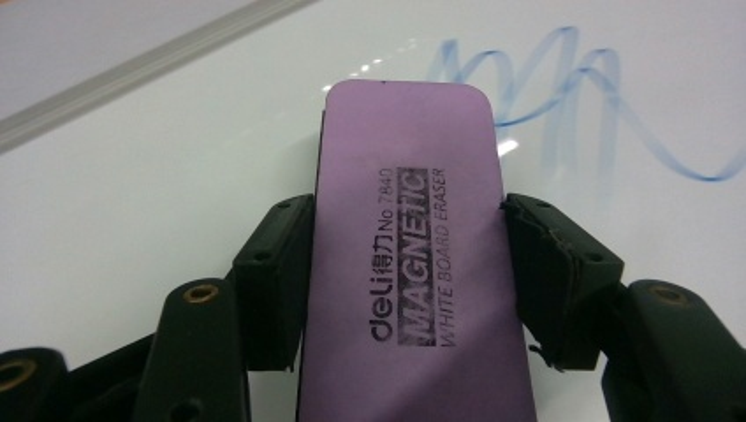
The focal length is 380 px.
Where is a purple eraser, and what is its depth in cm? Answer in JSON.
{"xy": [416, 347], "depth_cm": 7.7}
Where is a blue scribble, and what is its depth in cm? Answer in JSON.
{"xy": [597, 67], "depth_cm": 15.5}
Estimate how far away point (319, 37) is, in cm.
17.2
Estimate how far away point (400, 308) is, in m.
0.08
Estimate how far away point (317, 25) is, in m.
0.17
